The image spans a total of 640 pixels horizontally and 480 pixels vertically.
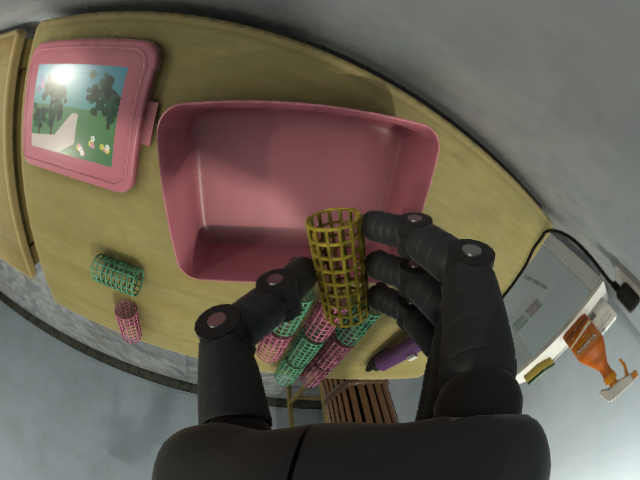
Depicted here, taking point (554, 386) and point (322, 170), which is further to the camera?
point (554, 386)

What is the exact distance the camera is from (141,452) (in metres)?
1.07

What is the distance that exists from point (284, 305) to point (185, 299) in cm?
22.5

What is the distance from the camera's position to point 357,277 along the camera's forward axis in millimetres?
119

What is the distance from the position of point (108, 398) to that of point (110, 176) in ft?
8.21

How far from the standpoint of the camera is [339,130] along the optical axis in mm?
187

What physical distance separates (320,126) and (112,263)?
0.868ft

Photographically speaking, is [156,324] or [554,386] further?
[554,386]

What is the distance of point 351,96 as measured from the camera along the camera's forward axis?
0.17 m

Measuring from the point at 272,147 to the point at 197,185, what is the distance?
74mm

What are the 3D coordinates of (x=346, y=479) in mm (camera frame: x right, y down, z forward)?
(3, 29, 20)

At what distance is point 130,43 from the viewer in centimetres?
10.9

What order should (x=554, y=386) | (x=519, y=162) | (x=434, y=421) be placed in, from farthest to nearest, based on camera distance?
(x=554, y=386)
(x=519, y=162)
(x=434, y=421)

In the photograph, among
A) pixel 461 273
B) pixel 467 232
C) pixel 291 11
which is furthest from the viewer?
pixel 467 232

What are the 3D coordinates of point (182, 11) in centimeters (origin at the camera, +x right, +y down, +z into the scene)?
(-13.1, -21.8, 13.4)

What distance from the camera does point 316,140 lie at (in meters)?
0.19

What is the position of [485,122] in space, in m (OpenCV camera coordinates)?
(0.140, -0.099, 0.157)

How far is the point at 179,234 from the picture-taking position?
0.566 ft

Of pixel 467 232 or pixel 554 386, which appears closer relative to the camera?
pixel 467 232

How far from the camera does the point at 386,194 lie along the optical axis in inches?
8.72

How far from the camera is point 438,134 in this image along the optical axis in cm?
19.9

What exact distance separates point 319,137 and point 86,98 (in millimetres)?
225

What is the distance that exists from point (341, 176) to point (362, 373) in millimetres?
386
